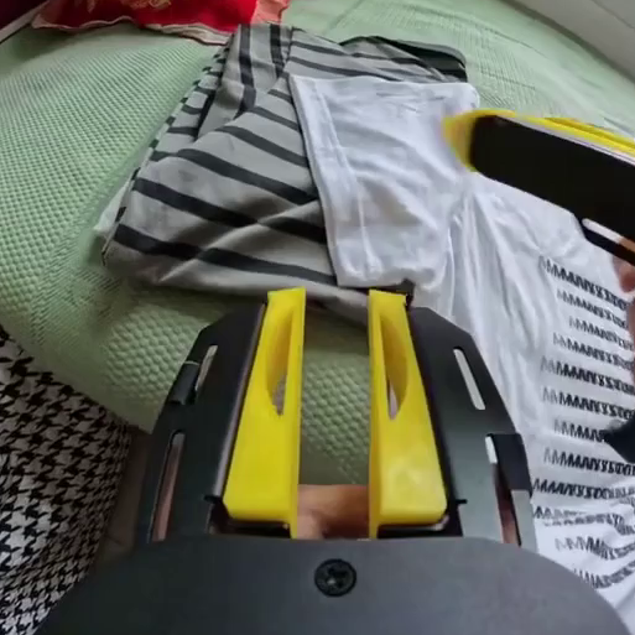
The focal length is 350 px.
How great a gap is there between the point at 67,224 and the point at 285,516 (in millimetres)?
294

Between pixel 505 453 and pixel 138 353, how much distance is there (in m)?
0.238

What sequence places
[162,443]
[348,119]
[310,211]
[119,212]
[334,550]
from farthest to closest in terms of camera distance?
[348,119] → [310,211] → [119,212] → [162,443] → [334,550]

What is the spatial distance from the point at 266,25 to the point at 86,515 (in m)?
0.710

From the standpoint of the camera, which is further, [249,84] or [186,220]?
[249,84]

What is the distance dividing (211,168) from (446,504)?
9.66 inches

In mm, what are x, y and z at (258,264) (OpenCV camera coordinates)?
(-41, -37, 237)

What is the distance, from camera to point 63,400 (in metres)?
0.334

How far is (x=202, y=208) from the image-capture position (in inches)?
9.02

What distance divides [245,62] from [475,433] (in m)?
0.378

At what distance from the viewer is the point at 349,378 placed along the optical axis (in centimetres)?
24.2

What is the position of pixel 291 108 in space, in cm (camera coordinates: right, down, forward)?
(-2.6, -18.7, 28.0)

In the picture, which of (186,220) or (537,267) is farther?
(537,267)

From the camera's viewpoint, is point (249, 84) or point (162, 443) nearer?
point (162, 443)

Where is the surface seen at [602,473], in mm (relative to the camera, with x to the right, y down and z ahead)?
(255, 143, 230)

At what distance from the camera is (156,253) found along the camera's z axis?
22.0 cm

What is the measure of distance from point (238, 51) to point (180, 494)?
0.401 metres

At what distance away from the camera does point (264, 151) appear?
0.253 m

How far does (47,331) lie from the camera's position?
0.228 m

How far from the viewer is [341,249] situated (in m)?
0.249

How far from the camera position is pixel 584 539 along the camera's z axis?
0.667 feet

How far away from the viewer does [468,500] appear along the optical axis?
0.202ft

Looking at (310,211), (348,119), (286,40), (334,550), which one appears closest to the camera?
(334,550)
